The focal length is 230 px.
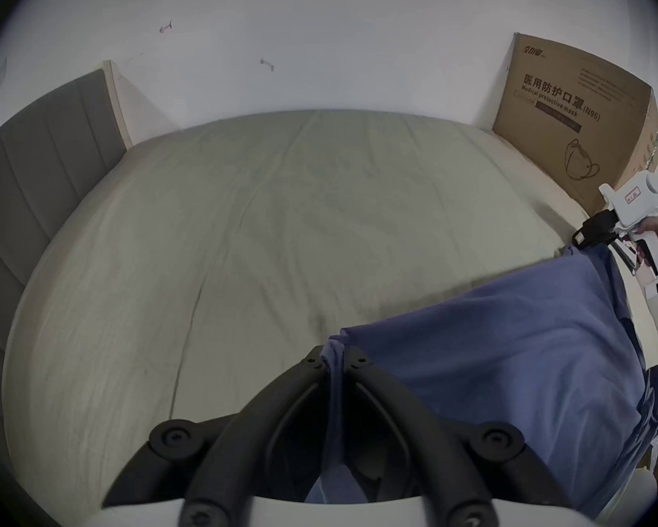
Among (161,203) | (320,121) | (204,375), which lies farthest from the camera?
(320,121)

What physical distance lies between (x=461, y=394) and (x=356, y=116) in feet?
2.247

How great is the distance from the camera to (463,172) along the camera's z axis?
1.188ft

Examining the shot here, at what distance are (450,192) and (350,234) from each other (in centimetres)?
19.6

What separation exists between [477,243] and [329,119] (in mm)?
506

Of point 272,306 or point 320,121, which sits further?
point 320,121

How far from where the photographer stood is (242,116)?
0.585 meters

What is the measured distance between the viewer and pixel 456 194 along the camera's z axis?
1.001 feet

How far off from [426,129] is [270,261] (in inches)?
23.08

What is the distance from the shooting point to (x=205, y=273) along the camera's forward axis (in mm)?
207

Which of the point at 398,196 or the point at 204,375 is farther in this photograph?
the point at 398,196

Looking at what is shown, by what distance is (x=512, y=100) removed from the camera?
20.80 inches

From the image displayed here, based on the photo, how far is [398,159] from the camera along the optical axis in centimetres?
37.1

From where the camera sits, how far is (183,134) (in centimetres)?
53.1

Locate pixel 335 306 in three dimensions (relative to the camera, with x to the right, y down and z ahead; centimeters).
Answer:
(0.5, 3.7, 18.7)

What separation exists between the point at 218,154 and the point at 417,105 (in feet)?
2.267

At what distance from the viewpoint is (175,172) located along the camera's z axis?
35.5cm

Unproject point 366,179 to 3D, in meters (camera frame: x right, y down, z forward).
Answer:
(0.055, -0.124, 0.317)

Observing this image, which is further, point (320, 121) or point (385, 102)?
point (385, 102)

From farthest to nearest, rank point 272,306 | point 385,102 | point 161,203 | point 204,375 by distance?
1. point 385,102
2. point 161,203
3. point 272,306
4. point 204,375

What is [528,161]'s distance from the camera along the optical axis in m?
0.501

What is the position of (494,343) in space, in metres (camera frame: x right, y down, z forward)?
(0.138, 0.070, 0.149)

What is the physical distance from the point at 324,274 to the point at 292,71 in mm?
691
